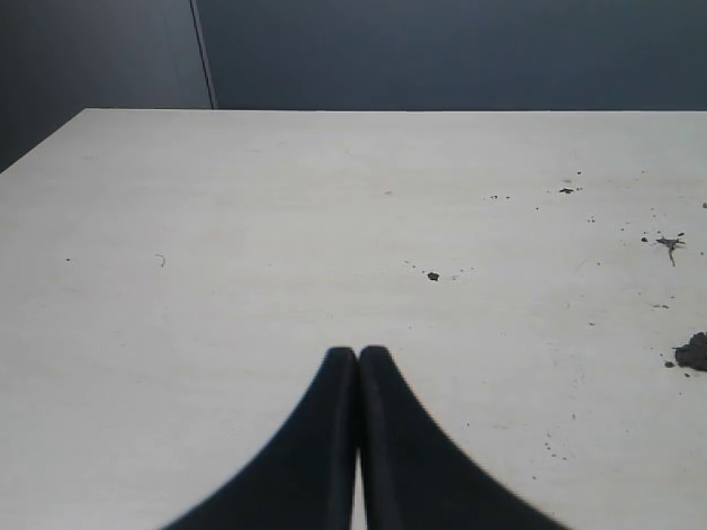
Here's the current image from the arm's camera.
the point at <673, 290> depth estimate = 38 centimetres.
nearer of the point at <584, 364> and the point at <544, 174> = The point at <584, 364>.
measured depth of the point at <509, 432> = 30 centimetres.
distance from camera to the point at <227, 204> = 50 centimetres.
